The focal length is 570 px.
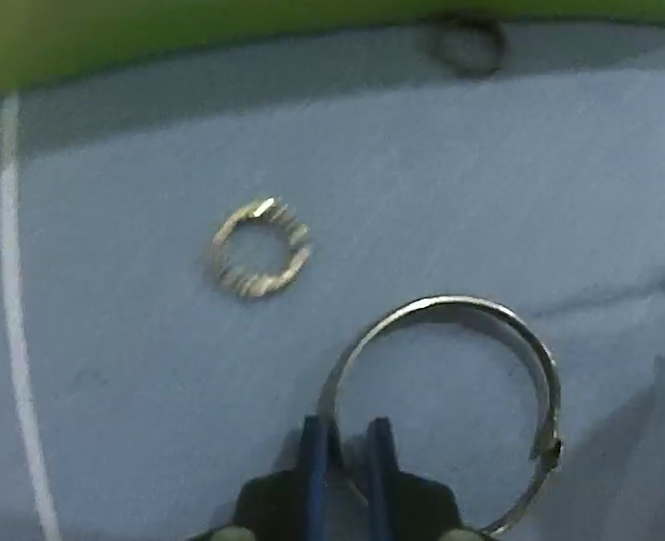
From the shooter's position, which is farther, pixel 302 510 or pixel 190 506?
pixel 190 506

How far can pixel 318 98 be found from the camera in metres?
0.149

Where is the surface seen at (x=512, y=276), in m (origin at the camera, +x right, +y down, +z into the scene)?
(0.047, 0.001, 0.144)

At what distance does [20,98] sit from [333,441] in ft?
0.421

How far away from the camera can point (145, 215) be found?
0.138 meters

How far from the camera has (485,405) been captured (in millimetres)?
135

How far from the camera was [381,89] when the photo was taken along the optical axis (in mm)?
152

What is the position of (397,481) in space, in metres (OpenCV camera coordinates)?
(0.012, 0.038, 0.096)

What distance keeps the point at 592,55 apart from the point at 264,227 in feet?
0.398

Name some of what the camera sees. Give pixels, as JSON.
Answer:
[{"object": "dark ring", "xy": [467, 43]}, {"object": "silver bangle", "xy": [542, 368]}, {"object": "small silver ring", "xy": [259, 257]}]

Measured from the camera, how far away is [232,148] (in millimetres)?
144

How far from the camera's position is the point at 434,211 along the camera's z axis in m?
0.145

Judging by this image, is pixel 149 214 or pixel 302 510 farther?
pixel 149 214

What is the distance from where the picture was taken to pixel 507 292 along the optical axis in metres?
0.142

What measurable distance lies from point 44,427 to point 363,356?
0.267 ft

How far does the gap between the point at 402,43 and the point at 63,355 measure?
126 millimetres

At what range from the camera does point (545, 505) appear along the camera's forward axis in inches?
5.15
